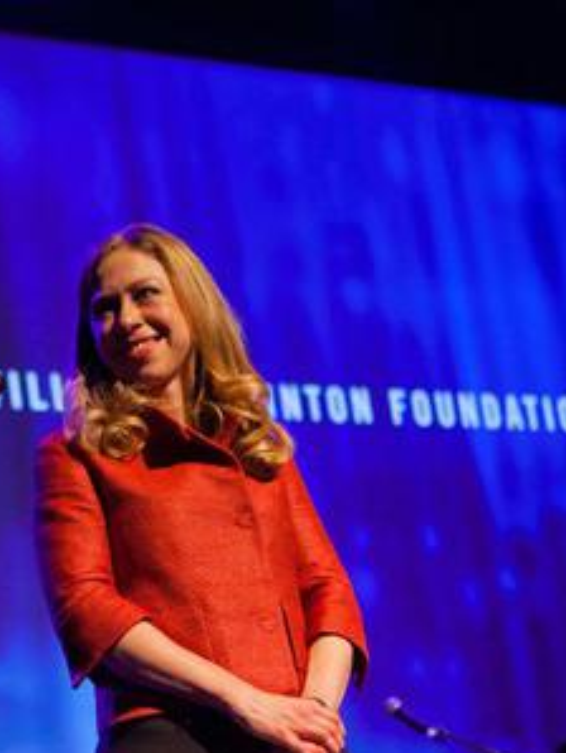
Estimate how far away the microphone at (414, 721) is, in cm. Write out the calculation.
Opposite edges: (384, 701), (445, 742)
Real size across the view ≈ 18.5 cm
Size in the image = √((445 - 384)² + (742 - 701)²) = 73 px
Focal length ≈ 1810 px
Distance = focal length · real size / size in the image = 1810 · 18.5 / 73 = 458.7 cm
